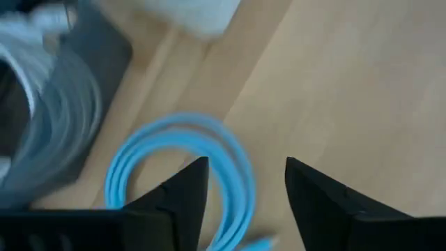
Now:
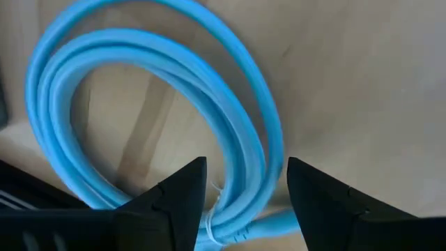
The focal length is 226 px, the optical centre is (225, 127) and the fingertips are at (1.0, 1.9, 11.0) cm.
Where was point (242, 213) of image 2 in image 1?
[231, 240]
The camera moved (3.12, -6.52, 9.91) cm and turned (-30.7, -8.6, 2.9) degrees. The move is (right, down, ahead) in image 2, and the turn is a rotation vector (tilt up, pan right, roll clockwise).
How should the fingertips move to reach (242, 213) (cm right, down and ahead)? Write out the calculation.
Same point in image 1: (231, 240)
Lens distortion: small
Corrected for the turn = (231, 240) rotated by (30.7, 8.6, -2.9) degrees = (266, 110)
Disparity in y = 110 - 213 = -103 px
Pixels from centre = 110 - 127 = -17 px
Depth = (focal length × move down - pixels from centre × move ahead) / disparity = (226 × (-6.52) - (-17) × 9.91) / (-103) = (-1473.52 - (-168.47)) / (-103) = -1305.05 / (-103) = 12.7 cm
Right of the camera = (x - centre x) × depth / focal length = (242 - 225) × 12.7 / 226 = 1.0 cm
Down from the camera = (y - centre y) × depth / focal length = (213 - 127) × 12.7 / 226 = 4.8 cm
Offset = (right, down, depth) - fingertips = (1.0, 4.8, 12.7) - (1.0, 1.9, 11.0) = (0.0, 2.9, 1.7) cm
Between the fingers? no
